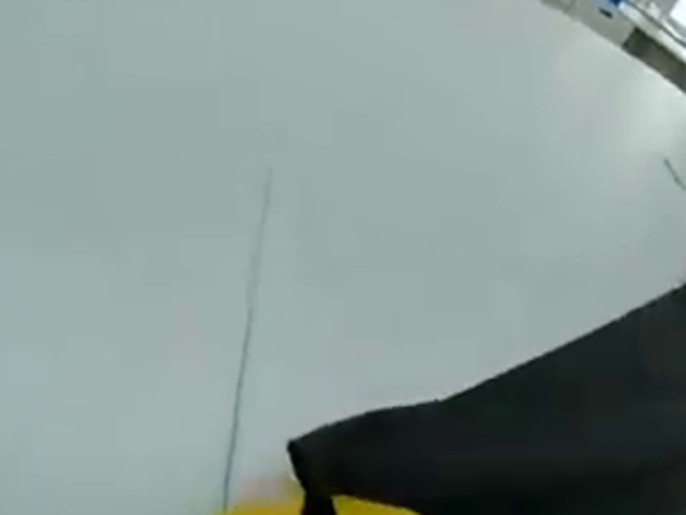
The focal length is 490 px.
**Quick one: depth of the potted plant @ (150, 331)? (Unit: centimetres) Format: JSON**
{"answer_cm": null}

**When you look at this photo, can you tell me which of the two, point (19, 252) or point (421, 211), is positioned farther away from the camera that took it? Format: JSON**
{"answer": "point (421, 211)"}

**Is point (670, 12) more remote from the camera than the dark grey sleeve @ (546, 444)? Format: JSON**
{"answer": true}

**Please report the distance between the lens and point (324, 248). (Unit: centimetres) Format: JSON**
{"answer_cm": 21.6}

